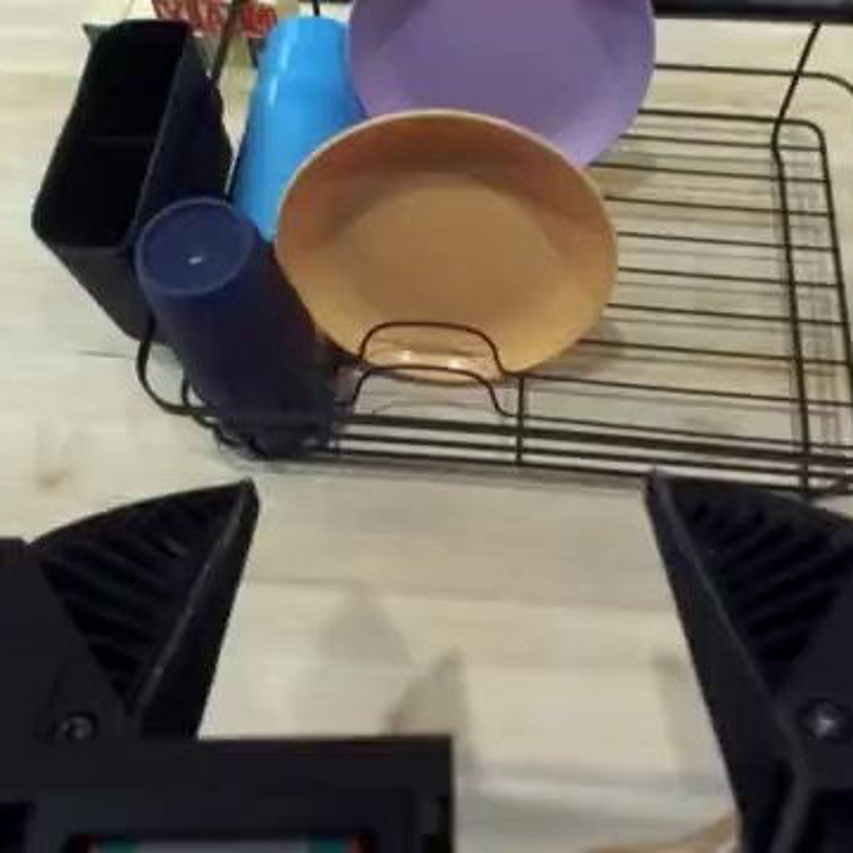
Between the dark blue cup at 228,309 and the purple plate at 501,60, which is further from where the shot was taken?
The purple plate.
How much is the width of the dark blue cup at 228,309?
6.1 centimeters.
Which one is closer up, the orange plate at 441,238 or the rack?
The orange plate.
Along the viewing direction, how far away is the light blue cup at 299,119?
49.9 centimeters.
